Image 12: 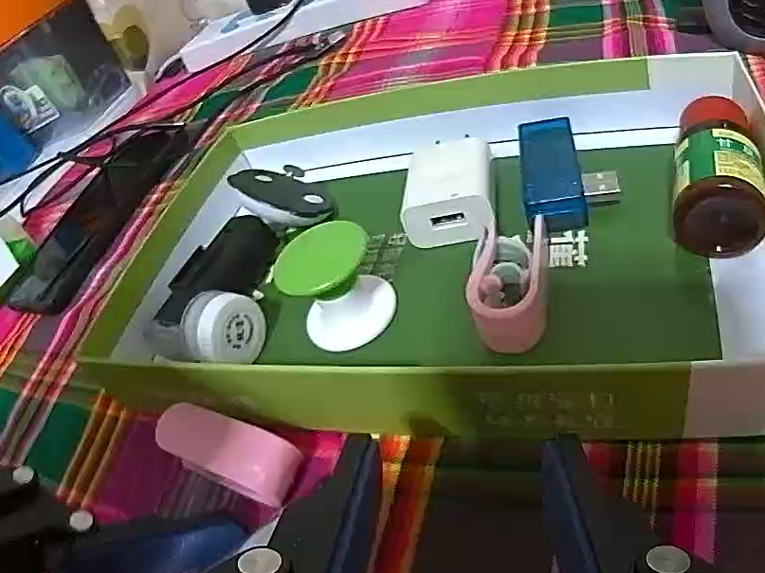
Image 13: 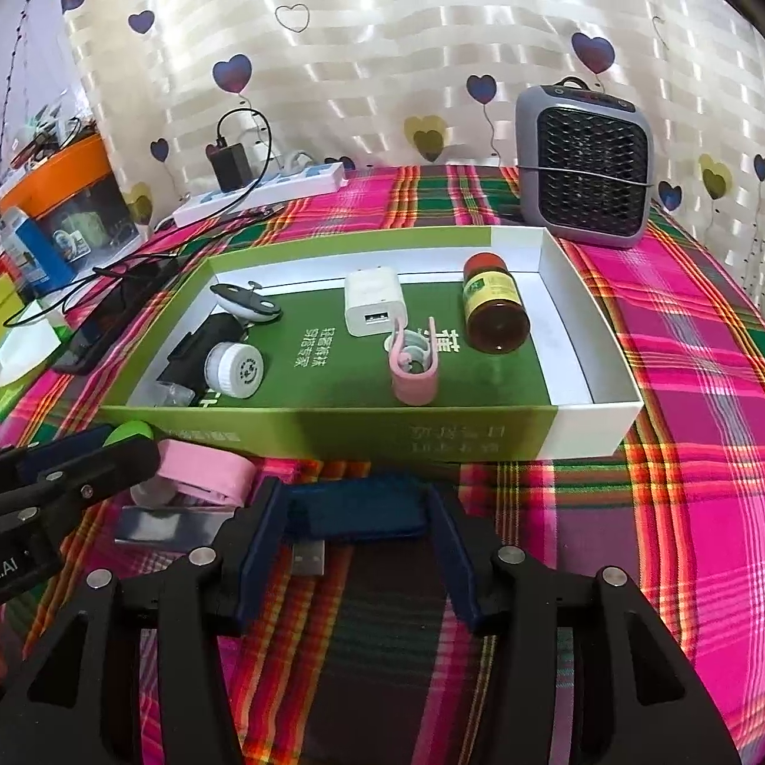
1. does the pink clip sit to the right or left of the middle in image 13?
left
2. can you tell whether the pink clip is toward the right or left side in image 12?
right
